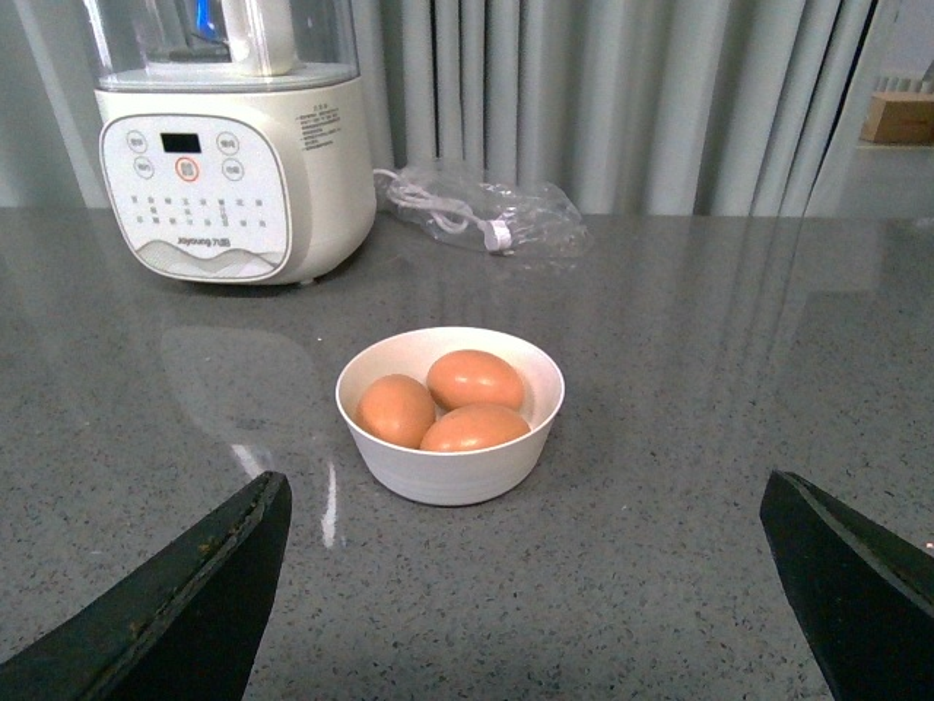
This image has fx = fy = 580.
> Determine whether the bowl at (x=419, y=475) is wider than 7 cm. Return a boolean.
true
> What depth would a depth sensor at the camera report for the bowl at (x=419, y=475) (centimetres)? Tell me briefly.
About 26.9 cm from the camera.
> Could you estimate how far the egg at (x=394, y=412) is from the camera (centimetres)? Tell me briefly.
29.3 cm or so.
